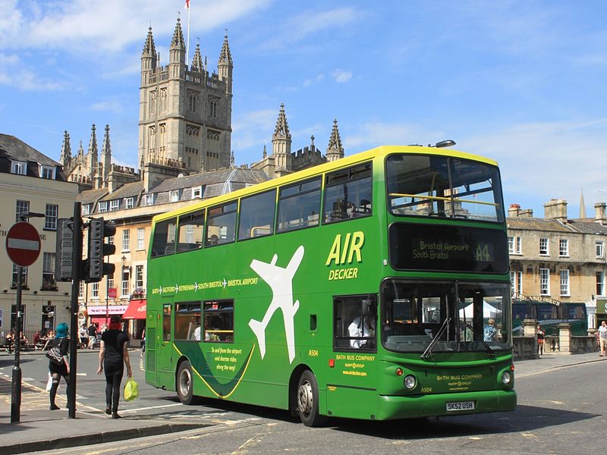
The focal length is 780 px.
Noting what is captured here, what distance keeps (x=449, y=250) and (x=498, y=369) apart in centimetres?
209

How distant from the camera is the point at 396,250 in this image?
37.8ft

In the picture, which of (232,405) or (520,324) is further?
(520,324)

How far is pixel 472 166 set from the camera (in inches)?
503

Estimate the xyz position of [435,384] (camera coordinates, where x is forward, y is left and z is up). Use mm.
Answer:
(11562, -1961, -2332)

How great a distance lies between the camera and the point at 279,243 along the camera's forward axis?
14188 mm

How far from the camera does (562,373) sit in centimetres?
2697

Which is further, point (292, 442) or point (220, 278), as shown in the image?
point (220, 278)

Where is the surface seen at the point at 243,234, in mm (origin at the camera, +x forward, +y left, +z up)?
(15500, 1197, -143)

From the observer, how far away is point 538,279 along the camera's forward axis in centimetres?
6109

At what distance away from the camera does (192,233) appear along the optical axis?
1741cm

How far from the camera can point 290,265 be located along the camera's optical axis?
1380cm

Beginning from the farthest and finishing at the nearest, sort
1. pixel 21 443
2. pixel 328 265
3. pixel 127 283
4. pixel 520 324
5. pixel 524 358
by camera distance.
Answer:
pixel 127 283 > pixel 520 324 > pixel 524 358 > pixel 328 265 > pixel 21 443

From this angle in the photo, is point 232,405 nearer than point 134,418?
No

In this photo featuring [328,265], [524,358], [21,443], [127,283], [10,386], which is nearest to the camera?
[21,443]

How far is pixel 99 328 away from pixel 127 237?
857 cm

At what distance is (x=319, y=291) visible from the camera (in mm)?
12992

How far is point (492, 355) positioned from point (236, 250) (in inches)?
224

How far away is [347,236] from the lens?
40.7ft

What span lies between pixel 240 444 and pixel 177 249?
7.70 meters

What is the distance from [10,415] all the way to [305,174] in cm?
726

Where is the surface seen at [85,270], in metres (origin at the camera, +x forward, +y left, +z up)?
(13.81, 3.86, -0.76)

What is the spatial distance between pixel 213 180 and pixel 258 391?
182 feet
